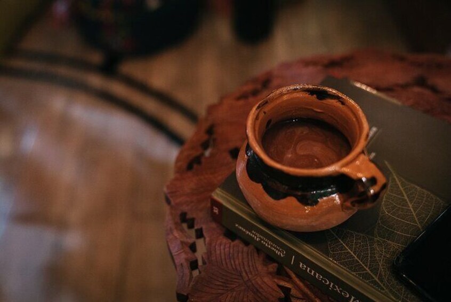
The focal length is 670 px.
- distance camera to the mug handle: 44.3 centimetres
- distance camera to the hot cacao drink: 50.8 centimetres
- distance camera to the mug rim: 44.9 centimetres
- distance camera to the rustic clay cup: 45.9 centimetres
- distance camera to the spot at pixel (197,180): 58.6 centimetres
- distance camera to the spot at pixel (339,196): 46.3 centimetres
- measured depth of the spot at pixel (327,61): 67.2 centimetres
